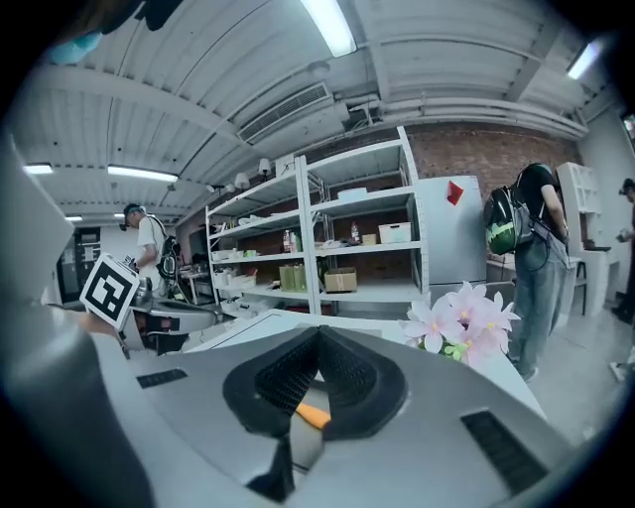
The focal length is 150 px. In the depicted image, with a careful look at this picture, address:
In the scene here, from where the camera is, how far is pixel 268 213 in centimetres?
237.3

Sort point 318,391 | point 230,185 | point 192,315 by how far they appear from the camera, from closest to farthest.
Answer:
point 192,315
point 318,391
point 230,185

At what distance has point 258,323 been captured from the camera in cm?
53.7

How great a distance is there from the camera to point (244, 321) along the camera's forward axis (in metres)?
1.747

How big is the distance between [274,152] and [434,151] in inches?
85.44

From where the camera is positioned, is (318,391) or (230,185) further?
(230,185)

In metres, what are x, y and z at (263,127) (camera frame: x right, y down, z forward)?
(-0.696, -1.604, 1.504)

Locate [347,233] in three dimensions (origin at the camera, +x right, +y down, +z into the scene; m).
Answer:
(0.371, -0.256, 1.858)

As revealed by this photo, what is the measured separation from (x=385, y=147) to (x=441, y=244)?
89.4cm

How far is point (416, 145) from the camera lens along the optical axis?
4.635ft

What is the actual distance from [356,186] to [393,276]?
3.899ft

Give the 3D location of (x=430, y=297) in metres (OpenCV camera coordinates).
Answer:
(0.887, 0.344, 1.005)

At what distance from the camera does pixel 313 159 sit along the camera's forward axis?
201.3 centimetres

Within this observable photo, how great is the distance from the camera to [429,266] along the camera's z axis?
1024 millimetres

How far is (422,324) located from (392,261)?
1666 millimetres

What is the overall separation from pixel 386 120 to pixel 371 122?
17.9 centimetres

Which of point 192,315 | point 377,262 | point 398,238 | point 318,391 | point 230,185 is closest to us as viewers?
point 192,315

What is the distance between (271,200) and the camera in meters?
2.171

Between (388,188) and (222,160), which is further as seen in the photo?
(222,160)

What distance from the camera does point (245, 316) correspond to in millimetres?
1801

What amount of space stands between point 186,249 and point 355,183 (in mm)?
5486

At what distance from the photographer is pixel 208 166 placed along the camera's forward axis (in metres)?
2.262

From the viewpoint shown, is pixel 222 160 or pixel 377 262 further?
pixel 222 160
